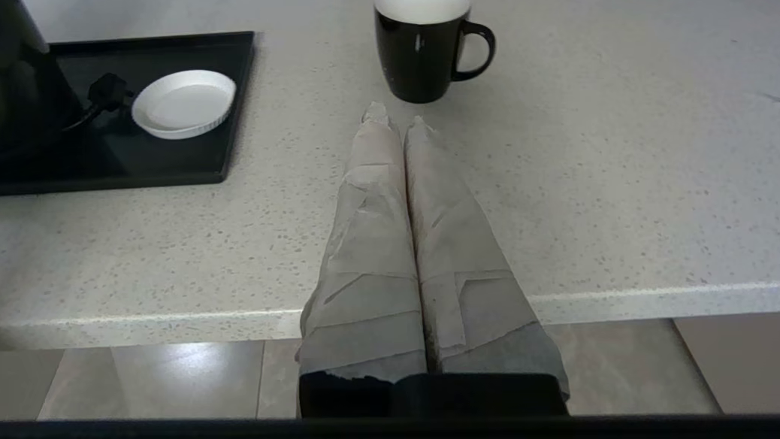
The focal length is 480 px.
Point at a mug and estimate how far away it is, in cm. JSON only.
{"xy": [422, 26], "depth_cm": 41.5}
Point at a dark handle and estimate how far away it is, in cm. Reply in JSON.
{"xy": [469, 28], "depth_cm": 44.2}
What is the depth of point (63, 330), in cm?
33.5
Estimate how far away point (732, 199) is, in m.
0.389
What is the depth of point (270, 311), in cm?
33.1
